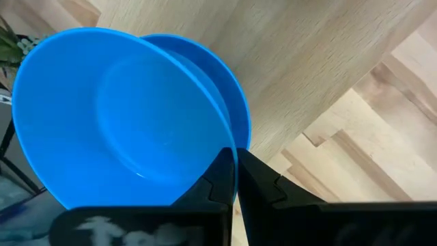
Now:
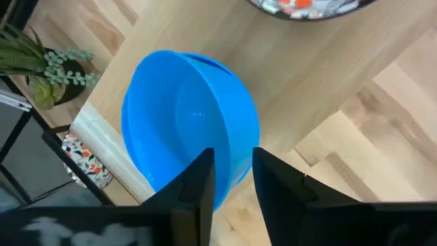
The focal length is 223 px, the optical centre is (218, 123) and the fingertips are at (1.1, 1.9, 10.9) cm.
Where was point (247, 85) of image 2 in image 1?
[244, 66]
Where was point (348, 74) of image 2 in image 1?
[363, 46]
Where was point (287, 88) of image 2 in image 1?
[291, 67]
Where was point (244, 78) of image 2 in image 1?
[239, 60]
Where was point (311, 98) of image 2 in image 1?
[319, 77]
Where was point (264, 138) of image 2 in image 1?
[267, 126]
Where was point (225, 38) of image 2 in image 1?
[217, 10]
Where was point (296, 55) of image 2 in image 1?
[301, 26]
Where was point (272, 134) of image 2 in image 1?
[276, 121]
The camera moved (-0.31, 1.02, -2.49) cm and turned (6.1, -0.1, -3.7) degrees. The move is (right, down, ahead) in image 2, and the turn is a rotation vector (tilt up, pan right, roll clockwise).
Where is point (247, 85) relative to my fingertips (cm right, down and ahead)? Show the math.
In image 1: (244, 66)
Lens distortion: small
Without the rotation = (244, 66) rotated by (-6.1, 0.1, 3.7) degrees = (247, 92)
Parallax in y = 92 - 85 = 7 px, too small to triangulate
Depth by eye ≈ 20.7 cm
Right of the camera = (x - centre x) * depth / focal length = (247 - 218) * 20.7 / 223 = 2.7 cm
Down from the camera = (y - centre y) * depth / focal length = (85 - 123) * 20.7 / 223 = -3.5 cm
From the fingertips = (right, down, depth) - fingertips = (2.7, -3.5, 20.7) - (1.1, 1.9, 10.9) = (1.6, -5.4, 9.8) cm
Between the fingers? no
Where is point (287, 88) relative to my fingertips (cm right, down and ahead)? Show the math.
In image 1: (291, 67)
Lens distortion: small
Without the rotation = (291, 67) rotated by (-6.1, 0.1, 3.7) degrees = (293, 96)
Parallax in y = 96 - 88 = 8 px, too small to triangulate
Depth by eye ≈ 19.6 cm
Right of the camera = (x - centre x) * depth / focal length = (287 - 218) * 19.6 / 223 = 6.1 cm
Down from the camera = (y - centre y) * depth / focal length = (88 - 123) * 19.6 / 223 = -3.1 cm
From the fingertips = (right, down, depth) - fingertips = (6.1, -3.1, 19.6) - (1.1, 1.9, 10.9) = (5.0, -5.0, 8.7) cm
Between the fingers? no
